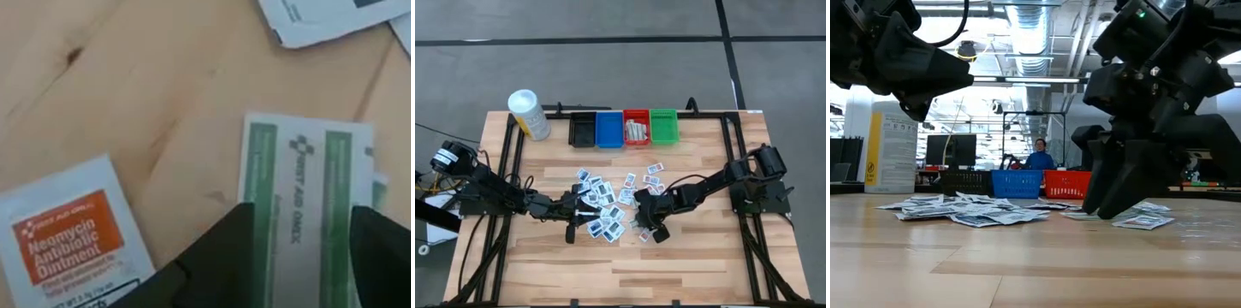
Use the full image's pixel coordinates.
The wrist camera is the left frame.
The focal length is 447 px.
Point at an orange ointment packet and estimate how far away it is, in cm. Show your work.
Pixel: (67, 240)
Endpoints: (3, 269), (134, 220)
Size in the image = sqrt((134 - 3)^2 + (269 - 220)^2) = 140 px
True size ≈ 3.2 cm
Distance = focal length * true size / size in the image = 447 * 3.2 / 140 = 10.2 cm
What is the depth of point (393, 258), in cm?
7.9
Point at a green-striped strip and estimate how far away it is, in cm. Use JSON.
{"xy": [299, 227], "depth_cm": 11.4}
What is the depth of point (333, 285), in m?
0.111
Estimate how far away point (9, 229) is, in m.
0.106
